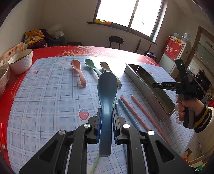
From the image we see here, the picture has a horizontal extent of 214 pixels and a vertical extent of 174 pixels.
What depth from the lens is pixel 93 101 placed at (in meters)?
0.218

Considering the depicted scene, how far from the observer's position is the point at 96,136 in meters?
0.068

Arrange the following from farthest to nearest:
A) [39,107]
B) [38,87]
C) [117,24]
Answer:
[117,24]
[38,87]
[39,107]

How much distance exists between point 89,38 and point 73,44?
0.277 m

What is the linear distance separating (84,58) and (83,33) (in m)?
0.944

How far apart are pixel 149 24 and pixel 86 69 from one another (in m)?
1.924

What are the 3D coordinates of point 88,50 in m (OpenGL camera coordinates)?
(-0.115, 0.255, -0.489)

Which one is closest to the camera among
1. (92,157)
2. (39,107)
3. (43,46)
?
(92,157)

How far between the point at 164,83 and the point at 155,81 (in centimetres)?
12.0

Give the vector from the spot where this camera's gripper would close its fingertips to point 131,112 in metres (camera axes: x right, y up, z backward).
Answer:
(0.072, -0.032, -0.089)

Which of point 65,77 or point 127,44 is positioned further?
point 127,44

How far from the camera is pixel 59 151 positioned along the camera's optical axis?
0.040m

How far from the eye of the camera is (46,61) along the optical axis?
30.7 centimetres

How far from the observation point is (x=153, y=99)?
0.234 metres

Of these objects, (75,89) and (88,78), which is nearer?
(75,89)

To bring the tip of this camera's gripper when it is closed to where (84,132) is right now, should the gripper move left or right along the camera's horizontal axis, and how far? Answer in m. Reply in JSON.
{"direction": "left", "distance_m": 0.020}

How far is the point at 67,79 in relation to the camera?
253 millimetres

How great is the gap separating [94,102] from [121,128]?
5.83 inches

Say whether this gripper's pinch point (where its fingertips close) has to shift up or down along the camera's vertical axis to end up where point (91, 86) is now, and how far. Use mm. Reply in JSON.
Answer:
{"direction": "up", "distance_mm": 43}

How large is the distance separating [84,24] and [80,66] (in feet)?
3.501

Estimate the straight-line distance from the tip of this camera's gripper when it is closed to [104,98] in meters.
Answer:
0.020

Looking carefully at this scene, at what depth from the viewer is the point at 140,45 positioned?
1.429 m

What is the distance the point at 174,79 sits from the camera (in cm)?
163.7

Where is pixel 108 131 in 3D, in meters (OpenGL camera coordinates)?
(0.002, -0.053, -0.094)

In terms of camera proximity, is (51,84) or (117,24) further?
(117,24)

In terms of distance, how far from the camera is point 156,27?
1.235m

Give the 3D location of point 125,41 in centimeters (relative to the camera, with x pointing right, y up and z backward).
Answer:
(35.5, 86.3, -129.7)
